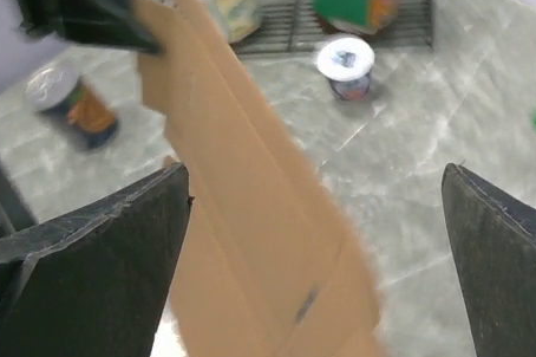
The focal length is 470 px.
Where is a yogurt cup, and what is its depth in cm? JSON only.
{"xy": [347, 57], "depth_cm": 59.8}
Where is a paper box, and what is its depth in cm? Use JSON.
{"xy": [273, 296], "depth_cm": 29.4}
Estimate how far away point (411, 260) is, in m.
0.503
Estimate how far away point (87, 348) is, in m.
0.087
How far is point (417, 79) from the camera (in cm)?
63.9
